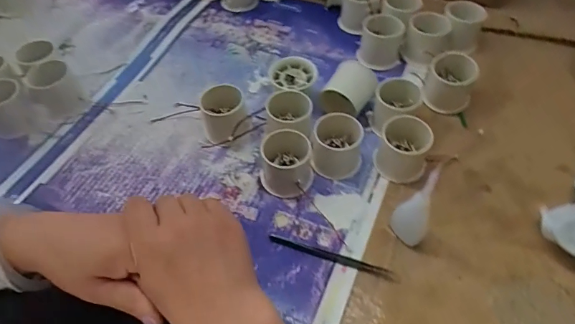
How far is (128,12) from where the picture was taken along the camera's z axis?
0.65m

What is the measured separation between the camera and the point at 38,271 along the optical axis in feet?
0.99

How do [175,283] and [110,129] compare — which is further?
[110,129]

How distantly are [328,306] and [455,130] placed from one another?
0.26 meters

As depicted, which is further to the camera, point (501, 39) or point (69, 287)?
point (501, 39)

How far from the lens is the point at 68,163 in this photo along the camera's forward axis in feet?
1.54

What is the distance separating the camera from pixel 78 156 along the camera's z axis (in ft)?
1.55

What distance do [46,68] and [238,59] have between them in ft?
0.80

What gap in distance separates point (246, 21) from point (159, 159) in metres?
0.26

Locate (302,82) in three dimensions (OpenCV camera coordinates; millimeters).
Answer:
(17, -94, 485)

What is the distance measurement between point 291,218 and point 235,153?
10.7 cm

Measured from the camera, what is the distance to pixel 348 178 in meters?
0.45

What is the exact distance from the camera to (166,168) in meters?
0.47

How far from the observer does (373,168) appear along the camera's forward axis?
45.8cm

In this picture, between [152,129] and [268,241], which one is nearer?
[268,241]

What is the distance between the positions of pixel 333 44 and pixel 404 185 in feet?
0.80

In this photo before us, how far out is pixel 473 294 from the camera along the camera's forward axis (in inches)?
14.48

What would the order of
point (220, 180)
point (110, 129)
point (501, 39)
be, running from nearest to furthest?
point (220, 180) < point (110, 129) < point (501, 39)

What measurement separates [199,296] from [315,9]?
1.666 ft

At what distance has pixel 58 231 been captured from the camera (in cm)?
31.0

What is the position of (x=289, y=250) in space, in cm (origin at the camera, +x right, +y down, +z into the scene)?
(0.2, 8.6, 40.1)

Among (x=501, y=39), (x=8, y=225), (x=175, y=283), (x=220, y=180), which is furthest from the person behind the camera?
(x=501, y=39)

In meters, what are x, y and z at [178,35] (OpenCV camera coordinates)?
(-0.158, -0.185, 0.599)
